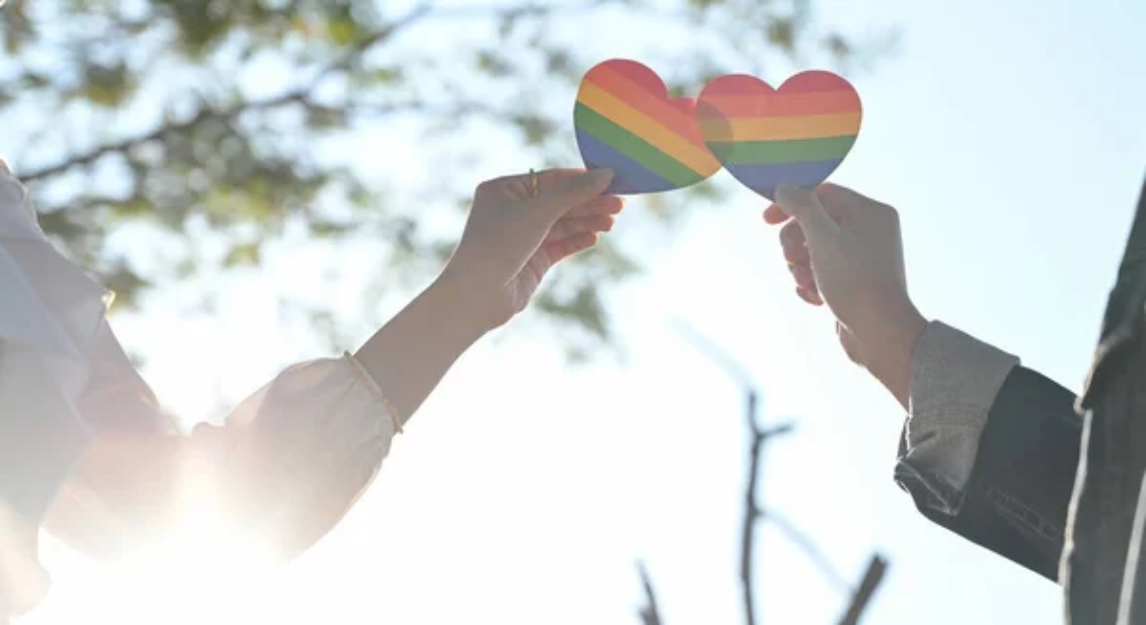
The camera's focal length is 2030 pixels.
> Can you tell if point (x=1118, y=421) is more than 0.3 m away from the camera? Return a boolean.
true
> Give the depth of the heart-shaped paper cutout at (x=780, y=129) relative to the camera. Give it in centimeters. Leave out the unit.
129.6
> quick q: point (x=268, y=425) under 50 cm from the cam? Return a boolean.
false
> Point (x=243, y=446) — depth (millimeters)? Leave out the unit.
1050
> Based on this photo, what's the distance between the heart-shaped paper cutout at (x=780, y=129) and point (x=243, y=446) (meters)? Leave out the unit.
0.432
